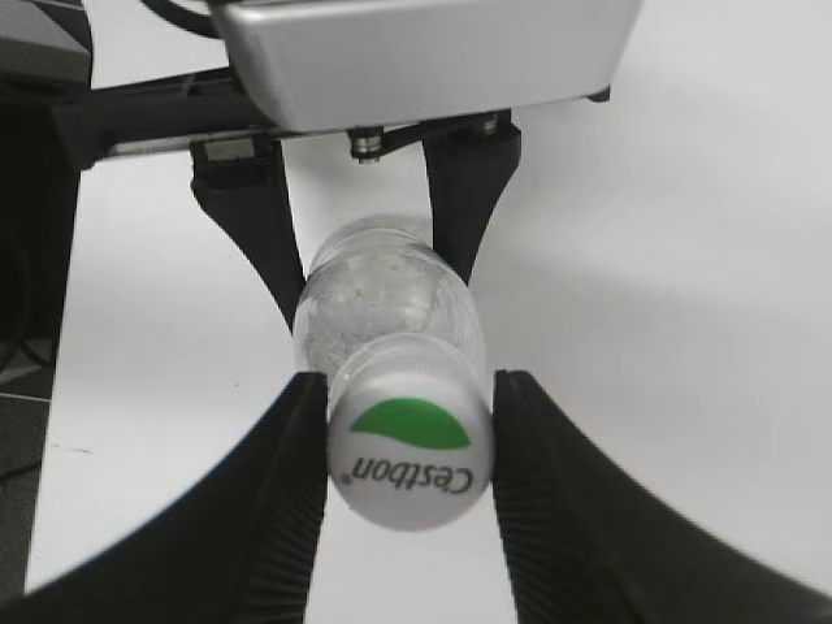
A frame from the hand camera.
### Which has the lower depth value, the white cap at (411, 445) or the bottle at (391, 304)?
The white cap

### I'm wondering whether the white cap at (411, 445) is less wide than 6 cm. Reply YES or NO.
YES

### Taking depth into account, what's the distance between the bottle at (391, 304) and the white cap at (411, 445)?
5.9 cm

